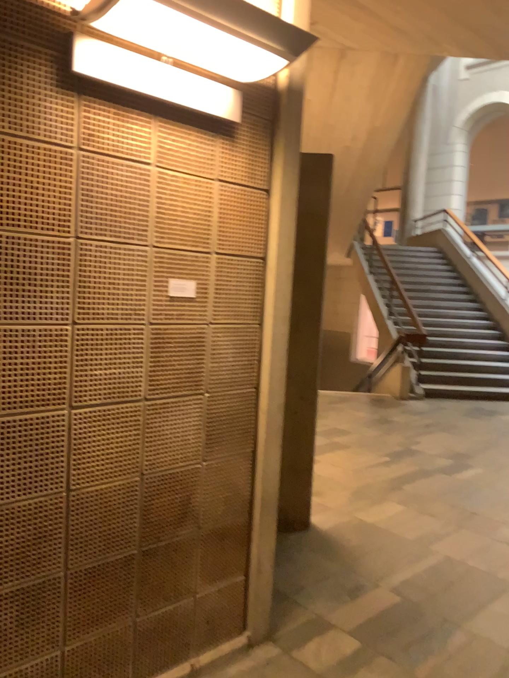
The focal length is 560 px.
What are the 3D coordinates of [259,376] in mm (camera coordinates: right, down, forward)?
(16, 152, 2193)

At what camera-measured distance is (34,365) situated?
159 centimetres

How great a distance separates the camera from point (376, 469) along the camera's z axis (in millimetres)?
4684

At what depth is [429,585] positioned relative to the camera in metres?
2.88

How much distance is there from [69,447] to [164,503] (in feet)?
1.43

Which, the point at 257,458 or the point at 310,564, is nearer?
the point at 257,458

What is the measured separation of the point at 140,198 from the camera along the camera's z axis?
5.80ft

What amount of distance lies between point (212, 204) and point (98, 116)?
0.47 metres

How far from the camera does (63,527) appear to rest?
1708 millimetres

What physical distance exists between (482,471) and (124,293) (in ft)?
13.2

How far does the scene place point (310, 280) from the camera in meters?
3.39

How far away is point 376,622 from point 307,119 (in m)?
3.87

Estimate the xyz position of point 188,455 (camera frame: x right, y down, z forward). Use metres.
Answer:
(-0.24, 0.42, 2.01)

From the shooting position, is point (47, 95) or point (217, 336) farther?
point (217, 336)

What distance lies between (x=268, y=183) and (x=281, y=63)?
483mm

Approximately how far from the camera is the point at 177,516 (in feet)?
6.56

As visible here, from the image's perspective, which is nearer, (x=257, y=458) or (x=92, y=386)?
(x=92, y=386)

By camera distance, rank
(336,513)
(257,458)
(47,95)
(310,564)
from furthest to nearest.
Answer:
1. (336,513)
2. (310,564)
3. (257,458)
4. (47,95)

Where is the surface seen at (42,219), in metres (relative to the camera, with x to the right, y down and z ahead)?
(-0.59, -0.33, 1.57)

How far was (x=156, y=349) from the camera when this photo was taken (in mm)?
1867

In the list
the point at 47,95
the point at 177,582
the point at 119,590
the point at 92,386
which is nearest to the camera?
the point at 47,95

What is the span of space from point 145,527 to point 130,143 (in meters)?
1.25

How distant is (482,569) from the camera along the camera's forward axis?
3100 millimetres
